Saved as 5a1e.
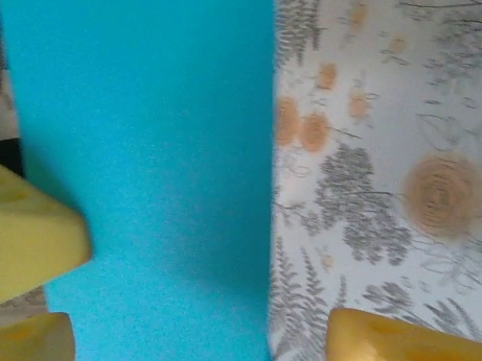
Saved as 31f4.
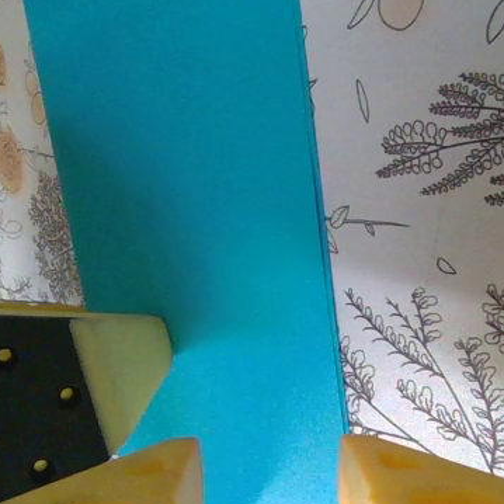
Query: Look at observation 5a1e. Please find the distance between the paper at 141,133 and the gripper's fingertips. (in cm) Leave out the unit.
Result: 4.9
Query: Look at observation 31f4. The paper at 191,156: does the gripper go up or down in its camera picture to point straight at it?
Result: up
